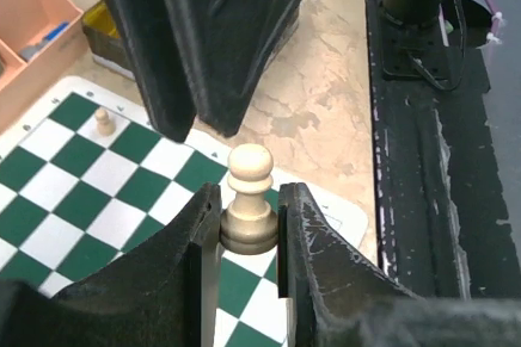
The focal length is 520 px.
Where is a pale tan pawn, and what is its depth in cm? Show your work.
Position in the image: (250, 200)
Endpoints: (249, 143), (249, 254)
Span in the image = 254 - 143 = 111 px
Actual span ≈ 2.9 cm
Depth = focal length * actual span / span in the image = 520 * 2.9 / 111 = 13.6 cm
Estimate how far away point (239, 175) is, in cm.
12.9
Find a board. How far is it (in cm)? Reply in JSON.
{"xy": [59, 214], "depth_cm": 43.0}
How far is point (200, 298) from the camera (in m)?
0.090
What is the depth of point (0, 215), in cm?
42.7
